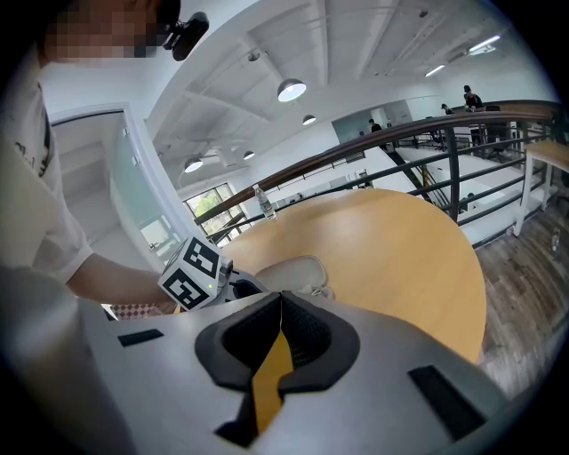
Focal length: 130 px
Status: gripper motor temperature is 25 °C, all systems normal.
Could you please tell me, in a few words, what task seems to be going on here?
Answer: Handling a pouch-like case with grippers.
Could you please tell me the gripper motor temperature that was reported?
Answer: The reported gripper motor temperature is 25 °C.
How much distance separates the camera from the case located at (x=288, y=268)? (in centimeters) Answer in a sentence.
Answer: The camera sees the case located at (x=288, y=268) at a depth of 29.0 centimeters.
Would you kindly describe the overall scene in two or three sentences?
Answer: This is a wide-angle view of a bright indoor space with white ceilings, hanging lamps and a dark railing. A person in a white shirt stands at the left beside a rounded wooden table, with a device bearing black-and-white markers near their hand. A few other people can be seen in the background beyond the railing.
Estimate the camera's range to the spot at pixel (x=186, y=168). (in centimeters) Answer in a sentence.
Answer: The spot at pixel (x=186, y=168) is at a depth of 267.7 centimeters.
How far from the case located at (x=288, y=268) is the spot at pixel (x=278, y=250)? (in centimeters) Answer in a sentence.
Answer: The segment joining the spot at pixel (x=278, y=250) and the case located at (x=288, y=268) has a length of 18.5 centimeters.
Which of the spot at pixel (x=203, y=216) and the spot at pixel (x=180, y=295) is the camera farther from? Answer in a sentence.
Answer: Measured from the camera, the farther of the spot at pixel (x=203, y=216) and the spot at pixel (x=180, y=295) is the spot at pixel (x=203, y=216).
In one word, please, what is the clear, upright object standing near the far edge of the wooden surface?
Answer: Bottle
